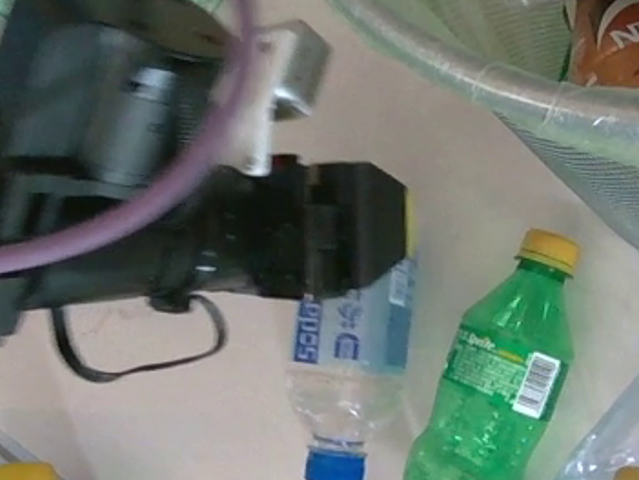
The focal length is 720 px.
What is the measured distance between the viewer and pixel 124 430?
1.805ft

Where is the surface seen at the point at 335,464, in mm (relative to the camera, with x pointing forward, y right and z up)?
(387, 9, -122)

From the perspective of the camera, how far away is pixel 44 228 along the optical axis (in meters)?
0.24

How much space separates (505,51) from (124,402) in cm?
40.0

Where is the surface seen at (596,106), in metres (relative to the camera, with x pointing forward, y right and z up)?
(0.135, 0.052, 0.025)

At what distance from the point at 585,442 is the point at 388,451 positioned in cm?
13.3

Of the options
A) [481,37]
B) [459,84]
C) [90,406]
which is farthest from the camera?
[90,406]

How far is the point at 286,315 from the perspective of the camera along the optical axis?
49.9 centimetres

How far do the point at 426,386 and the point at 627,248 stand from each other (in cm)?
14.1

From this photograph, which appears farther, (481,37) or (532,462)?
(532,462)

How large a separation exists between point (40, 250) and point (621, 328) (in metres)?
0.30

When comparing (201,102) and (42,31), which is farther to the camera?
(201,102)

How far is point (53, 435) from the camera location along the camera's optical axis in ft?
1.93

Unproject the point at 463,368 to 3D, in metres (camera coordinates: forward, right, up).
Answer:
(0.366, 0.074, -0.066)

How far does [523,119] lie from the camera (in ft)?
0.48

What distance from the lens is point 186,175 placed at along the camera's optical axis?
231 mm

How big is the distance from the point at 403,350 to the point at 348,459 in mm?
66

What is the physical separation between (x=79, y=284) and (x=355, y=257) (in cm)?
12.2

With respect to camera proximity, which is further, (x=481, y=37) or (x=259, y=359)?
(x=259, y=359)

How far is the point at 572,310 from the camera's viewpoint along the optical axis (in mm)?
401

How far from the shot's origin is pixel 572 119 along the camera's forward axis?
5.43 inches

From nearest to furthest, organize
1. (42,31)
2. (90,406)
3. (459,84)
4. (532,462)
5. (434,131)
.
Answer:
(459,84) < (42,31) < (532,462) < (434,131) < (90,406)

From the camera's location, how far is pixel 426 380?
0.43 m
